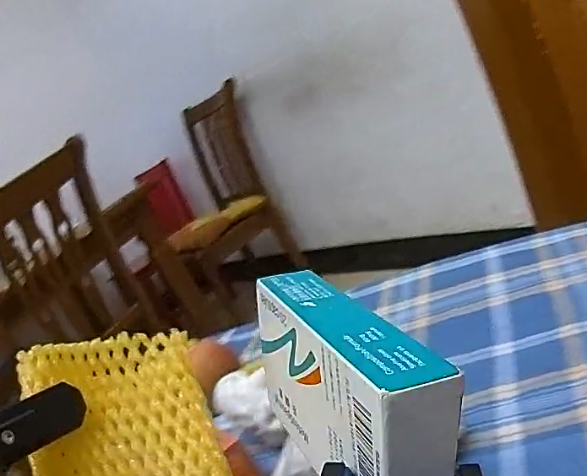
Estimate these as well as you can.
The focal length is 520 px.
How much more distant than the spot at (x=442, y=415) is the spot at (x=262, y=34)?
168 cm
Let me know the depth of the spot at (x=116, y=169).
286 cm
which of the spot at (x=256, y=370) and the spot at (x=324, y=427) does the camera see from farther away
the spot at (x=256, y=370)
So how far away from us is the spot at (x=10, y=295) in this picture?
103 cm
how far away is the spot at (x=384, y=384) from the camera in this shot
9 cm
